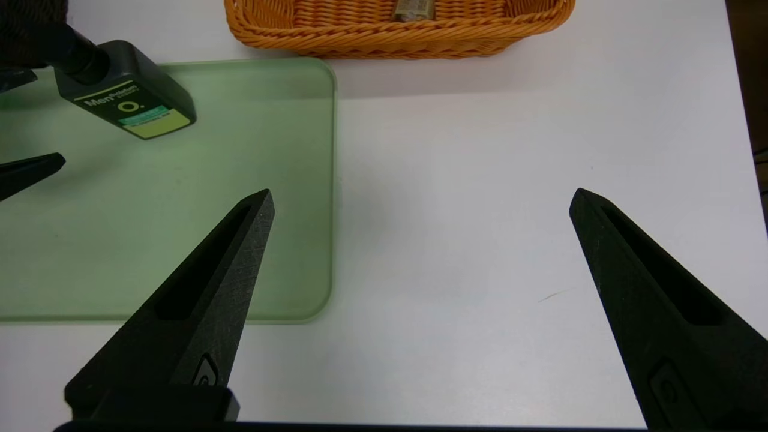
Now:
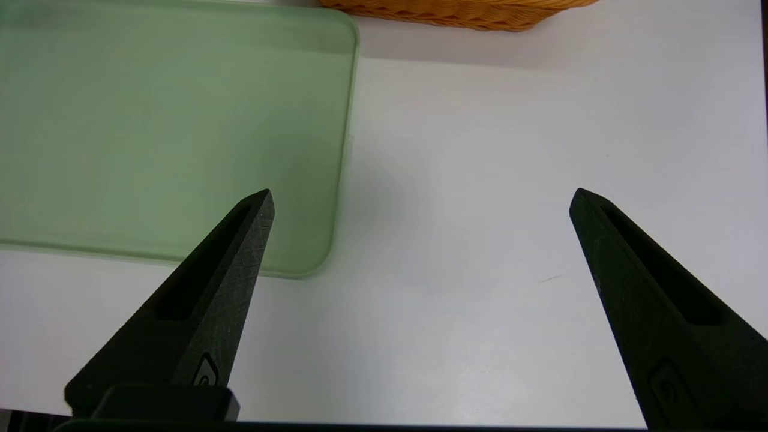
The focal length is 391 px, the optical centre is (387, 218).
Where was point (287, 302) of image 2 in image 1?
[294, 347]
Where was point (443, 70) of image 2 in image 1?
[421, 102]
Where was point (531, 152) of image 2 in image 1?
[515, 172]
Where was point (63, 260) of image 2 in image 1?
[72, 329]
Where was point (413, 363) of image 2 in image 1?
[423, 395]
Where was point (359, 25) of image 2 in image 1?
[333, 68]
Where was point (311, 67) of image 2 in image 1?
[293, 113]
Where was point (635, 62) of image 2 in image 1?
[607, 73]
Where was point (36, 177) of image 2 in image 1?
[39, 250]
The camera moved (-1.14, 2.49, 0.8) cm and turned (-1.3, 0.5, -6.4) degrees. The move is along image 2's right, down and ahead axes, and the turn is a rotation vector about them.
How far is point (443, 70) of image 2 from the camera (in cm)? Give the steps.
Same point in image 1: (421, 102)
Lens distortion: small
Corrected for the turn = (421, 102) rotated by (1.3, -0.5, 6.4) degrees = (431, 97)
Shift in y = 97 - 70 = 27 px
Pixels from centre = 97 - 218 = -121 px
Depth = (focal length × move down - pixels from centre × move ahead) / shift = (391 × 2.49 - (-121) × 0.8) / 27 = (973.59 - (-96.8)) / 27 = 1070.39 / 27 = 39.6 cm
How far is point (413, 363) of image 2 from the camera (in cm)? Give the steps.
Same point in image 1: (423, 395)
Lens distortion: small
Corrected for the turn = (423, 395) rotated by (1.3, -0.5, 6.4) degrees = (400, 387)
Shift in y = 387 - 363 = 24 px
Pixels from centre = 387 - 218 = 169 px
Depth = (focal length × move down - pixels from centre × move ahead) / shift = (391 × 2.49 - 169 × 0.8) / 24 = (973.59 - 135.2) / 24 = 838.39 / 24 = 34.9 cm
